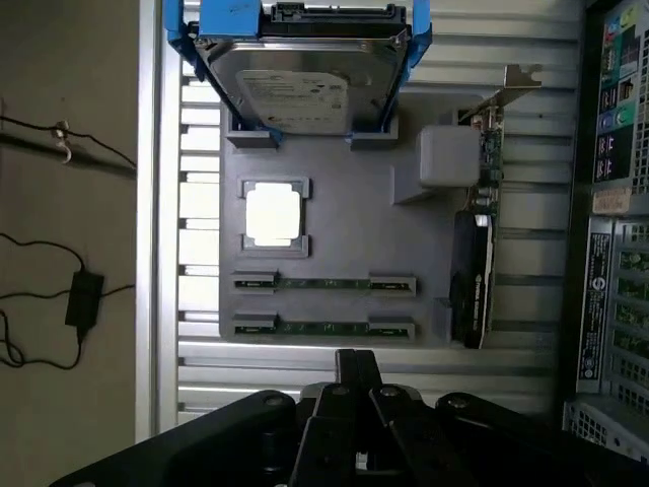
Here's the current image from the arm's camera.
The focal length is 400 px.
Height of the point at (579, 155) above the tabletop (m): 0.02
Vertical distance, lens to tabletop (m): 0.34
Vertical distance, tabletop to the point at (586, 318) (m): 0.02
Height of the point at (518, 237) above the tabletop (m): 0.00
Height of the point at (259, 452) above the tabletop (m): 0.24
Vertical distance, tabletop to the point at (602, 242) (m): 0.02
